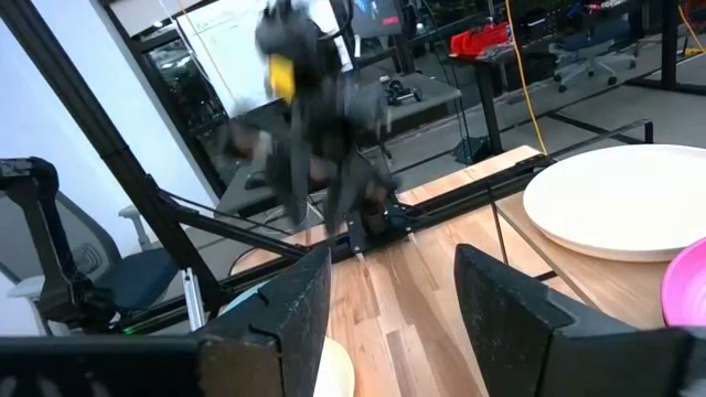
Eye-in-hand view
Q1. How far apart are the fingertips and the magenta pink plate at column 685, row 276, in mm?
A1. 247 mm

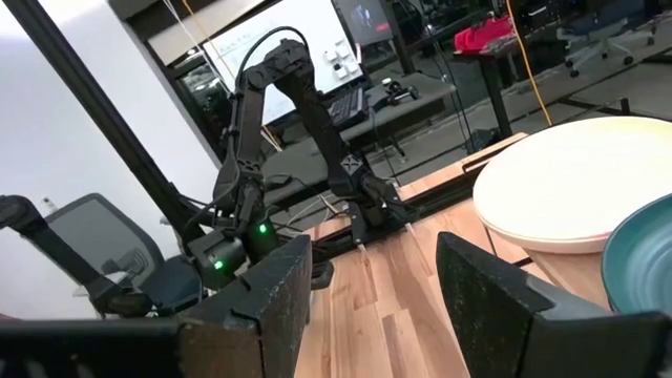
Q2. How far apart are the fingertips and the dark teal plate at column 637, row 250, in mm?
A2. 218 mm

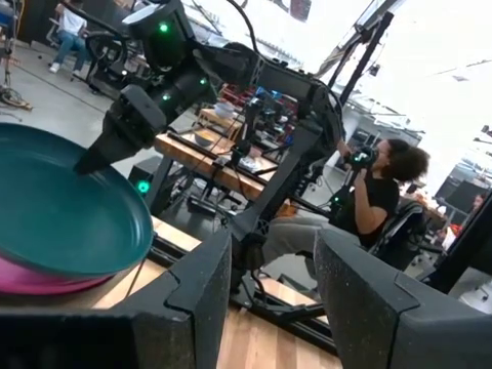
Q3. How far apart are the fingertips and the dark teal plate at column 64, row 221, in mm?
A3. 346 mm

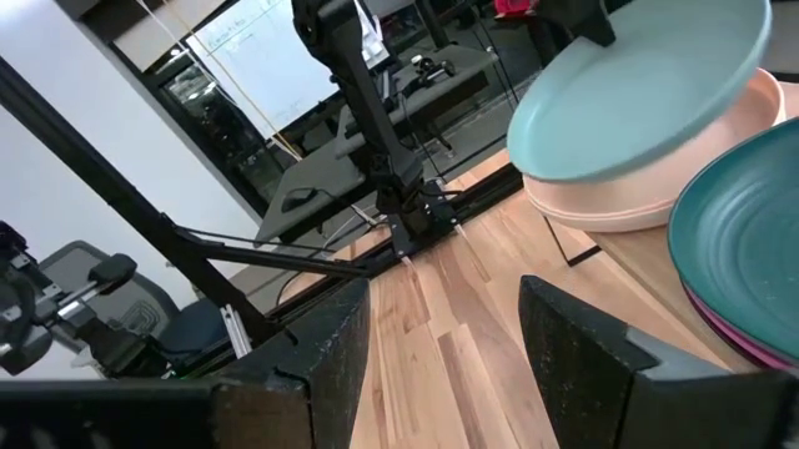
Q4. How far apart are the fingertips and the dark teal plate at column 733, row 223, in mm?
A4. 205 mm

